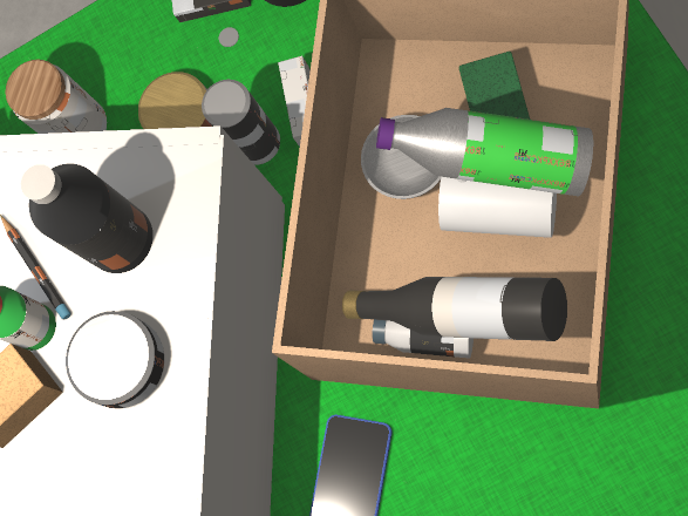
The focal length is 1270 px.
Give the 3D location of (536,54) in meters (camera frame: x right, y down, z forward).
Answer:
(0.210, -0.222, 1.394)

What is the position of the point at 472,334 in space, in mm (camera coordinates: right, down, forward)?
(125, 74, 1235)

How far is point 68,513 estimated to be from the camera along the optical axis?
1.131 metres

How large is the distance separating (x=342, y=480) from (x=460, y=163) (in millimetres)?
358

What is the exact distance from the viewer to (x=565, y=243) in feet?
4.386

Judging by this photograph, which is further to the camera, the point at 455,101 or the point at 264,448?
the point at 455,101

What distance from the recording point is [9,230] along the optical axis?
1202 millimetres

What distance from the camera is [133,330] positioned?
3.687 ft

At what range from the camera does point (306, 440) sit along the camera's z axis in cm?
134.4

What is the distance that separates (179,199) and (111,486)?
0.270 m

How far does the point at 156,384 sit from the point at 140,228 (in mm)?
142

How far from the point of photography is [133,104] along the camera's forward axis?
1.484 meters

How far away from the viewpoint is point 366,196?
1394 millimetres

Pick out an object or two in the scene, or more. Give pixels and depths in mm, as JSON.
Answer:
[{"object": "bottle", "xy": [87, 216], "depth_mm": 1052}, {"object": "sponge", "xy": [494, 86], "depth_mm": 1357}, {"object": "can", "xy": [242, 120], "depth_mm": 1308}]

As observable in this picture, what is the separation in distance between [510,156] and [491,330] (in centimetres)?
16.6

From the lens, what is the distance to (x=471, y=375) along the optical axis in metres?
1.180
